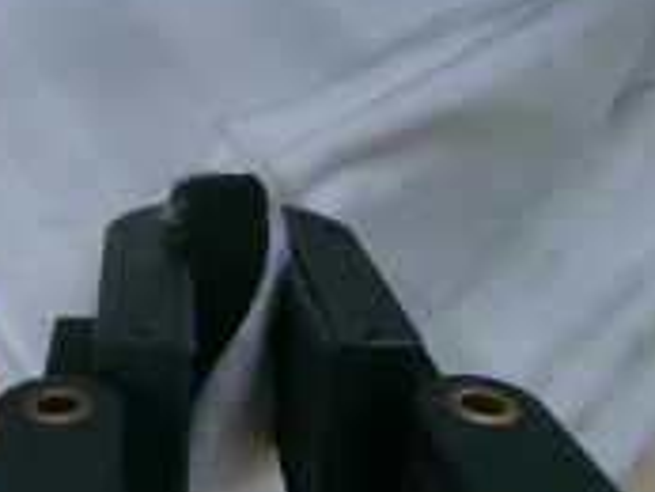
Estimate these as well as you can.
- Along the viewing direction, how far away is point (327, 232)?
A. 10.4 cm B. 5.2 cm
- A
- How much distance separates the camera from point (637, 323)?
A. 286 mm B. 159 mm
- B
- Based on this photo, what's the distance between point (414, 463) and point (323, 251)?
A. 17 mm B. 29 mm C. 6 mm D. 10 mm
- B
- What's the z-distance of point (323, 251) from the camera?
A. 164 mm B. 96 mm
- B
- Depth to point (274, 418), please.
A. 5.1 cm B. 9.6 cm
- B
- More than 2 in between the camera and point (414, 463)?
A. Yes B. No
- A
